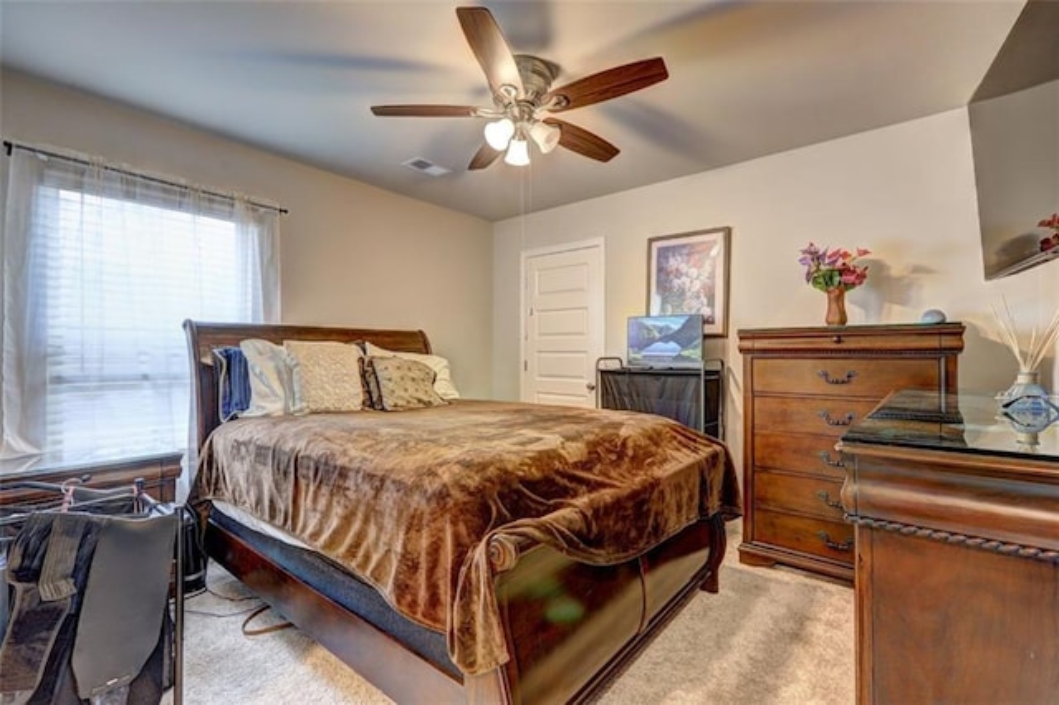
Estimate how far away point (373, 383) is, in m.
3.123
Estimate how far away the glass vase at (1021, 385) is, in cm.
159.4
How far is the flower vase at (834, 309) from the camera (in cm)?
277.1
